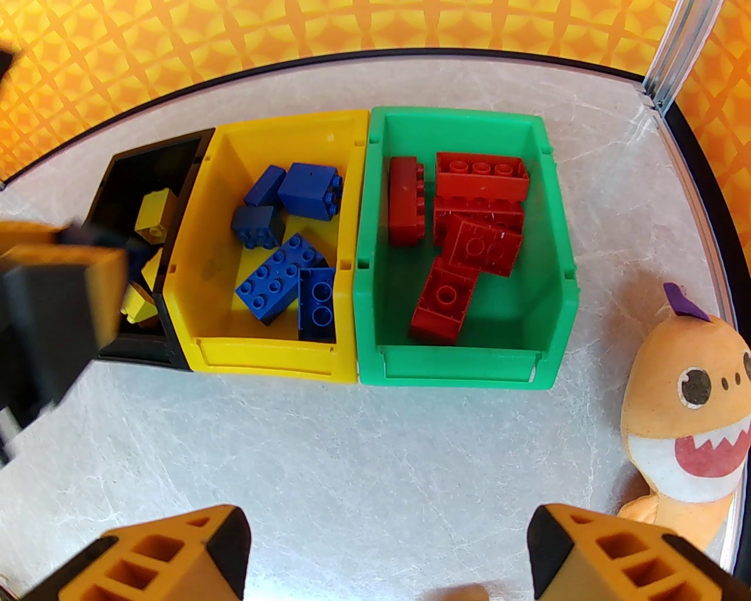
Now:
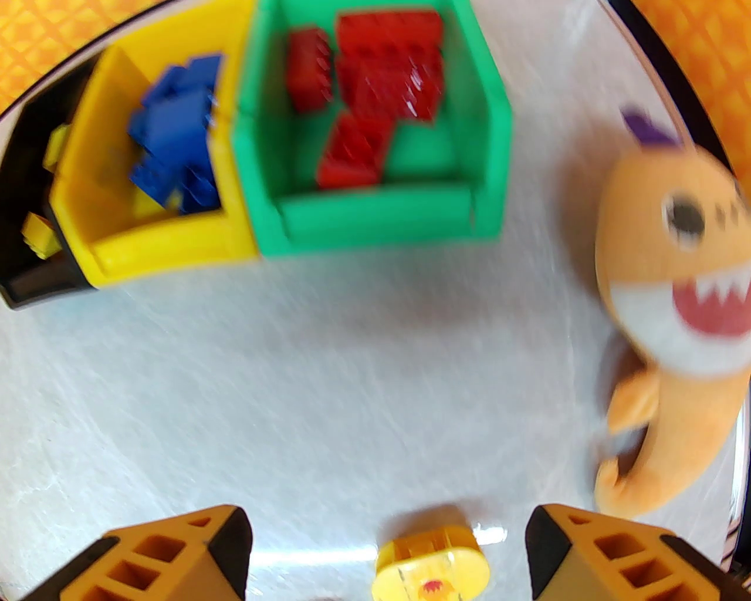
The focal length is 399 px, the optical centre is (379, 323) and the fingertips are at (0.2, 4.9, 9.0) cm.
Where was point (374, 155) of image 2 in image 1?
[459, 306]
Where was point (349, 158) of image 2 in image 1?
[440, 308]
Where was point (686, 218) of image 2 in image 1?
[696, 390]
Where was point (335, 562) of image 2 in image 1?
out of view
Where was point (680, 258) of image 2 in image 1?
[685, 420]
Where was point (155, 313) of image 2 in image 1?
[246, 402]
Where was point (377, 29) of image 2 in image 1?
[471, 178]
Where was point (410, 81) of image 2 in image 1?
[496, 238]
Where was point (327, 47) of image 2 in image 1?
[423, 183]
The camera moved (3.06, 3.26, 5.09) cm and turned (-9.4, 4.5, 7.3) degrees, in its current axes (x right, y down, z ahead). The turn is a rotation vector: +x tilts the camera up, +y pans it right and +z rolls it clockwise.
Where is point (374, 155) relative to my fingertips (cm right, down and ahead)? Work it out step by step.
In image 1: (459, 306)
Lens distortion: too large to triangulate
Estimated depth ~ 19.9 cm
Right of the camera ~ -0.2 cm
Down from the camera ~ -9.0 cm
Offset = (right, down, depth) - fingertips = (-0.2, -9.0, 19.9) - (0.2, 4.9, 9.0) = (-0.4, -13.9, 10.9) cm
Is that point where the fingertips would close? no
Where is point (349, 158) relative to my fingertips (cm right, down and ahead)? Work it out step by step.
In image 1: (440, 308)
Lens distortion: too large to triangulate
Estimated depth ~ 19.9 cm
Right of the camera ~ -1.6 cm
Down from the camera ~ -8.9 cm
Offset = (right, down, depth) - fingertips = (-1.6, -8.9, 19.9) - (0.2, 4.9, 9.0) = (-1.8, -13.8, 10.9) cm
Is that point where the fingertips would close? no
